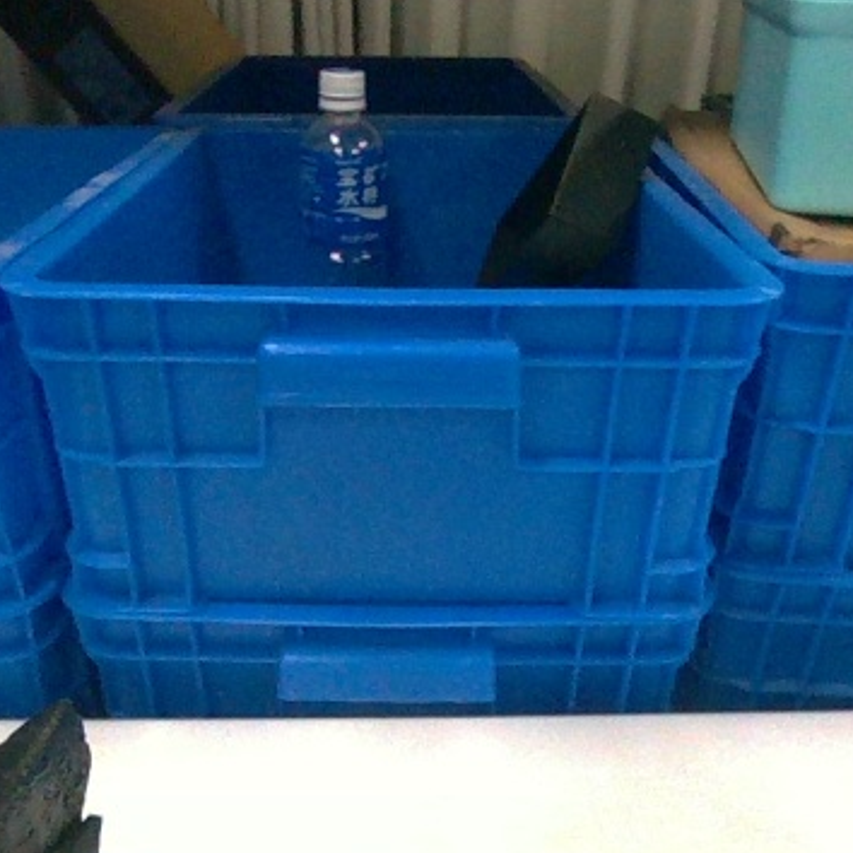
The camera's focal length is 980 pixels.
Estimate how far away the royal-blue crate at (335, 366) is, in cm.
39.5
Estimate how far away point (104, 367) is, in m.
0.389
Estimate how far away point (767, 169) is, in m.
0.517
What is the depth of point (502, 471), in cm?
41.4
